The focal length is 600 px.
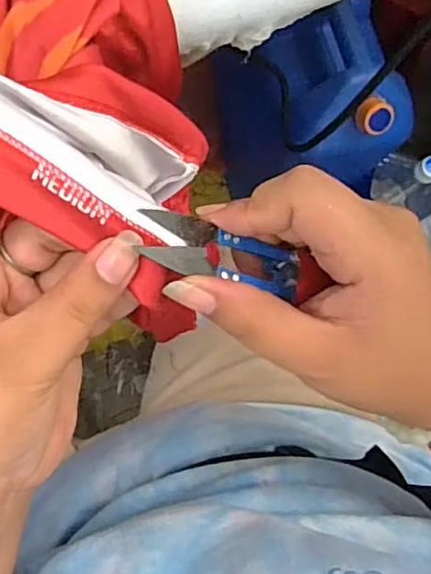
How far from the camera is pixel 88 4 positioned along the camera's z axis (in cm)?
26.3

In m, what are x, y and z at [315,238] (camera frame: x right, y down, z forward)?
(0.033, -0.018, 0.216)

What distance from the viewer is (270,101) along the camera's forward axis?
814mm

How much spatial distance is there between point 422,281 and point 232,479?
6.80 inches

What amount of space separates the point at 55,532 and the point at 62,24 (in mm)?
286

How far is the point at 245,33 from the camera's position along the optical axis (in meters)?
0.38

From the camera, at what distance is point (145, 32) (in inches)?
12.55

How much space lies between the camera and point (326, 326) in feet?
0.75

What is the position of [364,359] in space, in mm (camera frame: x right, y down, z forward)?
(53, 25, 232)

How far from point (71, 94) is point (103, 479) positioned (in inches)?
9.47

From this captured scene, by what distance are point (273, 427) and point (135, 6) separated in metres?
0.28

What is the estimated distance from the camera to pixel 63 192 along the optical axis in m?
0.21

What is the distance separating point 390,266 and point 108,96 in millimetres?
154

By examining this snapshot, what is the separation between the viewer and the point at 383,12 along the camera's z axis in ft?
2.86

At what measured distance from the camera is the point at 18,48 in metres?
0.26

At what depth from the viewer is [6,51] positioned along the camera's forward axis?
0.872ft

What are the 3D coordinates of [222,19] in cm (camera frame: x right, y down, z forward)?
(0.3, -16.0, 34.7)
